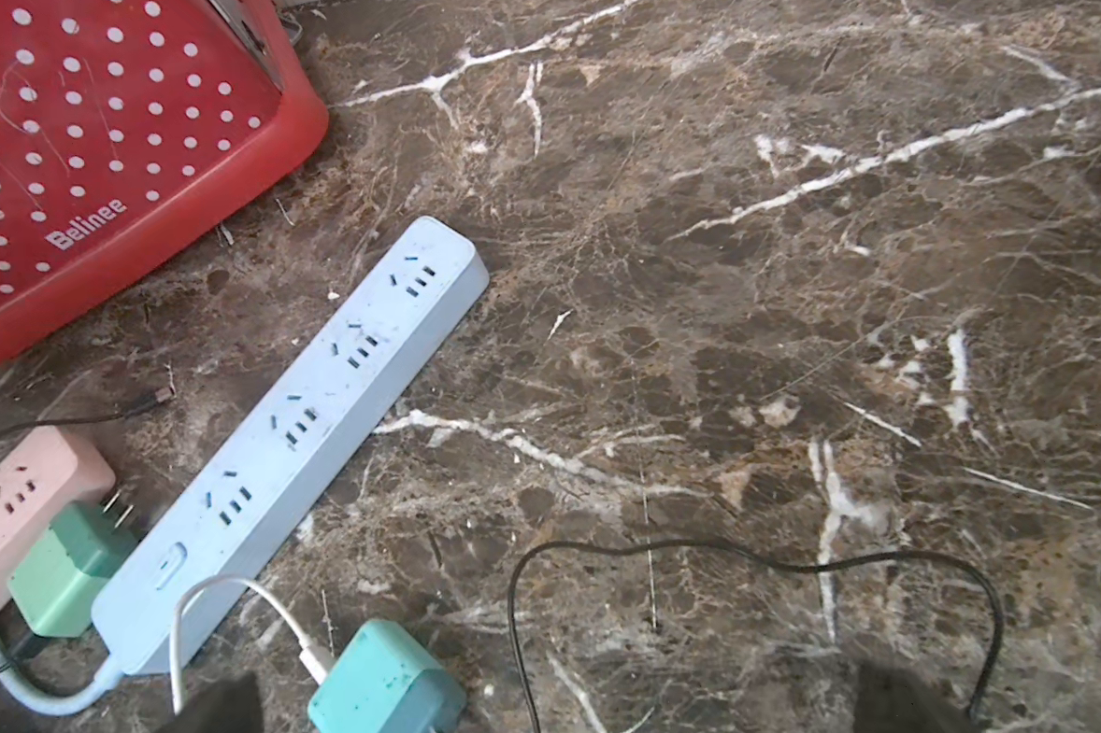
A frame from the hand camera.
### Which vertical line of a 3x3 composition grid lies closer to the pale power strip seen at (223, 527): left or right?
left

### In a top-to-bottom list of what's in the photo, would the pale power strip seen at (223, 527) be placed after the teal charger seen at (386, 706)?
no

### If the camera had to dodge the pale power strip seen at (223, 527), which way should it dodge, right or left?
right

